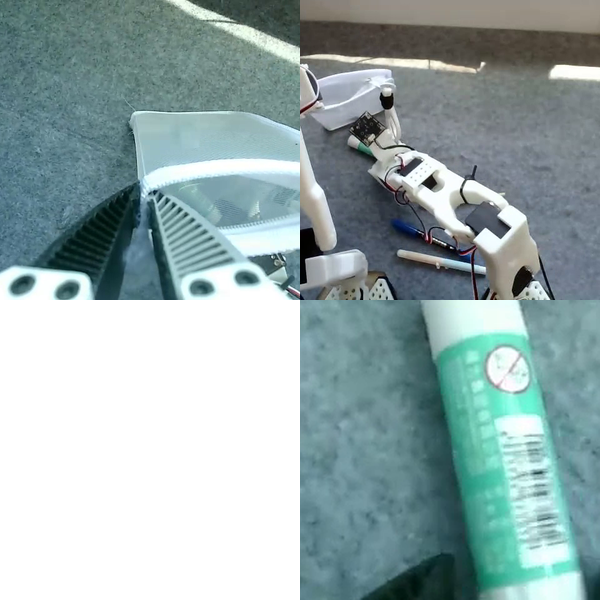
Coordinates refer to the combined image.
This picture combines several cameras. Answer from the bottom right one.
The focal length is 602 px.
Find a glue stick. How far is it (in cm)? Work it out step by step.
Pixel: (497, 460)
Endpoints: (453, 452), (551, 434)
Apparent size = sqrt((551 - 453)**2 + (452 - 434)**2) = 100 px
Real size ~ 2.0 cm
Distance = focal length * real size / apparent size = 602 * 2.0 / 100 = 12.0 cm
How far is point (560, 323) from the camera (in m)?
0.14
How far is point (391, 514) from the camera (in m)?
0.12
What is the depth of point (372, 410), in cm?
12.9
